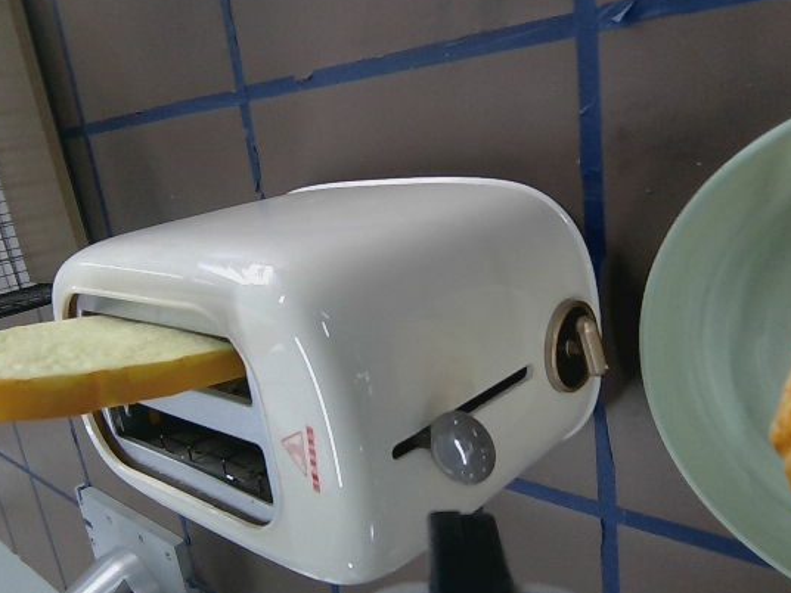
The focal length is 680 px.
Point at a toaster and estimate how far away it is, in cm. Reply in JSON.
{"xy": [409, 319], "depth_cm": 25.7}
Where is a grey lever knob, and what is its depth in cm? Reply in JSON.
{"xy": [461, 441], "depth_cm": 24.7}
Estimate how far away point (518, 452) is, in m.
0.297
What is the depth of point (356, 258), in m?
0.254
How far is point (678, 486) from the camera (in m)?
0.357
